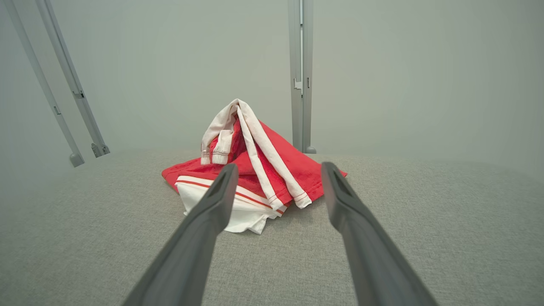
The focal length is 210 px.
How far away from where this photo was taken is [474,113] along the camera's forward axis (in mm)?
650

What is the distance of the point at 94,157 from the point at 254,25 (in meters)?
1.050

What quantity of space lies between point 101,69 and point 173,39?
398 millimetres

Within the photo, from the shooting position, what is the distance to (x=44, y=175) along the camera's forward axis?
831 millimetres

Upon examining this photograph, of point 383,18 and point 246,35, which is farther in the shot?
point 246,35

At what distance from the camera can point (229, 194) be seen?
91mm

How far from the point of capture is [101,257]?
26.1 cm

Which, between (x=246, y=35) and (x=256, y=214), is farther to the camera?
(x=246, y=35)

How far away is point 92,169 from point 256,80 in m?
0.552

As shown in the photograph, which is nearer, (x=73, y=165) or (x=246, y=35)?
(x=246, y=35)

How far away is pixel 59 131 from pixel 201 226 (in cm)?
121.9

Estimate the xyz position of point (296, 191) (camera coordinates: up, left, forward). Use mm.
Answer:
(-52, -31, 274)

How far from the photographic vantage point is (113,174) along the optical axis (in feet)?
1.507

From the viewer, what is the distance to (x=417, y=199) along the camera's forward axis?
1.044 ft

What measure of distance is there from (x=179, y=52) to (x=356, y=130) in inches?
28.29

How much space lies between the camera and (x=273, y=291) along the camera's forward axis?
0.211 metres

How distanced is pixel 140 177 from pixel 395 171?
1.679 feet

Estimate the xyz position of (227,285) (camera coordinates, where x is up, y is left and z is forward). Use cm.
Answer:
(-14.1, 4.7, 22.0)

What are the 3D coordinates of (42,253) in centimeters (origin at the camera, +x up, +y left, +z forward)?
(-14.2, 32.1, 27.4)

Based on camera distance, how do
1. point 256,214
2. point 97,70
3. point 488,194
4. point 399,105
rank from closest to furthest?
point 256,214 < point 488,194 < point 399,105 < point 97,70

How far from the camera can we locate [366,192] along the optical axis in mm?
338

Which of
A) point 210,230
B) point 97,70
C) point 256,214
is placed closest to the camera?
point 210,230

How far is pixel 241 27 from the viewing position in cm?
69.5
